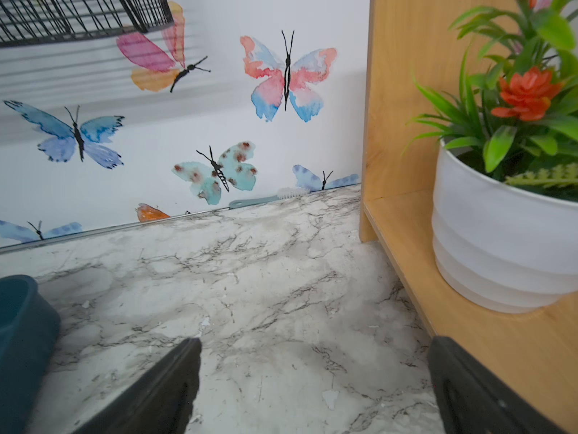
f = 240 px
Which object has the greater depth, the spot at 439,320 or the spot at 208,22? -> the spot at 208,22
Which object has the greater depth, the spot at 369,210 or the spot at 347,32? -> the spot at 347,32
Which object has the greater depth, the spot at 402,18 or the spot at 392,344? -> the spot at 392,344
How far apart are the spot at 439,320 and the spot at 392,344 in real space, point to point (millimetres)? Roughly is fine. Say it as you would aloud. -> eighty millimetres
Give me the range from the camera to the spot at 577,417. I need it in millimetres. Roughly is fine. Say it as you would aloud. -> one hundred thirty-two millimetres
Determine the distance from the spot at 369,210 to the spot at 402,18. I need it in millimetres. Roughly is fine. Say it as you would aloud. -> one hundred eighty-one millimetres
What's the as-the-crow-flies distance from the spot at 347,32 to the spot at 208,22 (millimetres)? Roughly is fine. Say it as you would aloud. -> one hundred ninety-five millimetres
